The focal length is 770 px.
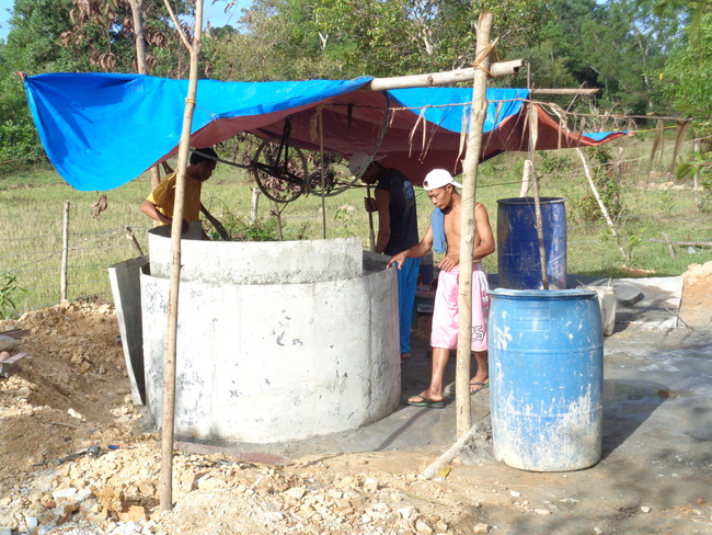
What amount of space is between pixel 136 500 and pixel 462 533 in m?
1.62

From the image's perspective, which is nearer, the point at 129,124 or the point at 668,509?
the point at 668,509

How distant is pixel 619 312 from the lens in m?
7.82

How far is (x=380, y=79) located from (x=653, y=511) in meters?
3.01

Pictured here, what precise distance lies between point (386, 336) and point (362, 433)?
66 centimetres

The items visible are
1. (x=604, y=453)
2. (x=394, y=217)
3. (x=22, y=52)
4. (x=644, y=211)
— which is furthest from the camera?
(x=22, y=52)

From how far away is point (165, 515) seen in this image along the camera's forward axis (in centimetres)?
358

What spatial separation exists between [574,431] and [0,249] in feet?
34.8

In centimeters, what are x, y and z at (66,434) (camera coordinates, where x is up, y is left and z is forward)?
(-102, 177, 471)

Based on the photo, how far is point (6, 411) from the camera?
486 centimetres

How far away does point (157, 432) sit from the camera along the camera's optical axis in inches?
199

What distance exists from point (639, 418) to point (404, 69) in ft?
46.0

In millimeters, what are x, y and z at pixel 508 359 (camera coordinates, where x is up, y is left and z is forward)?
(-490, -819, 4137)

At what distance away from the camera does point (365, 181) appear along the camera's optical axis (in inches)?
288

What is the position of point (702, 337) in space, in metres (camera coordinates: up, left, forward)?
(-0.63, -3.16, 7.04)

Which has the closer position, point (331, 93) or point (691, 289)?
point (331, 93)

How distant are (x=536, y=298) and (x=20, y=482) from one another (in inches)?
113

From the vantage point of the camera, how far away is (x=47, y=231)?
1379 centimetres

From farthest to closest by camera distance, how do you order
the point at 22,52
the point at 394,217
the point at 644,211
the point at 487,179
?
1. the point at 22,52
2. the point at 487,179
3. the point at 644,211
4. the point at 394,217

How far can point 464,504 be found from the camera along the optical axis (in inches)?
148

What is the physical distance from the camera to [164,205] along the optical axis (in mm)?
6242

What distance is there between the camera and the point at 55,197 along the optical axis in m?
19.6

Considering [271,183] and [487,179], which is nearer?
[271,183]
